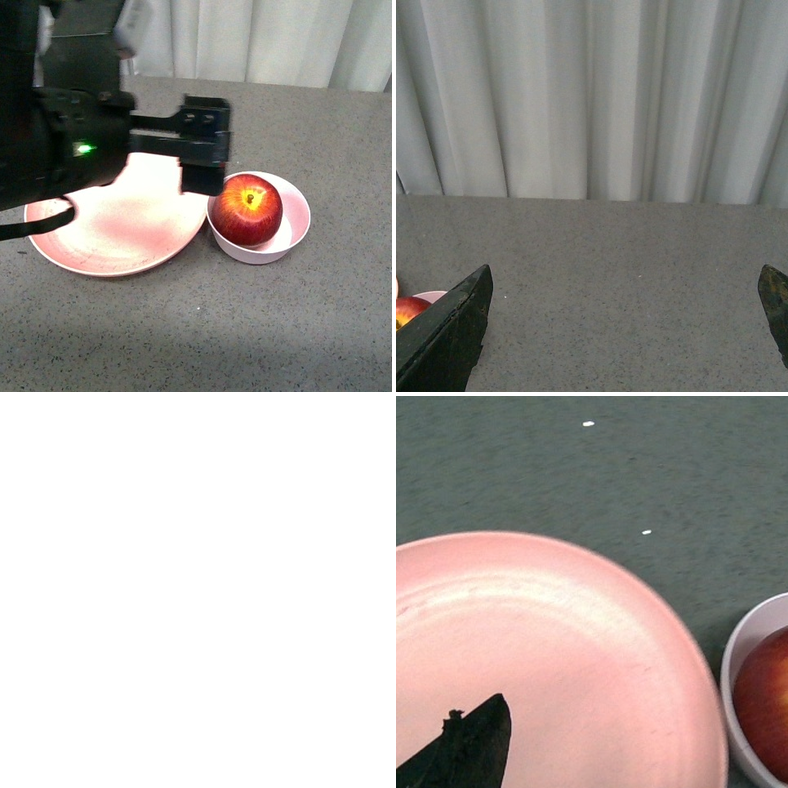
Left or right of the claw is the plate located at (517, 668)? Tell me briefly.
Answer:
Pretty sure it's left.
After a 0.24 m push forward along its pointing axis, is the end effector still shy of the plate located at (517, 668)? Yes or no?
Answer:
No.
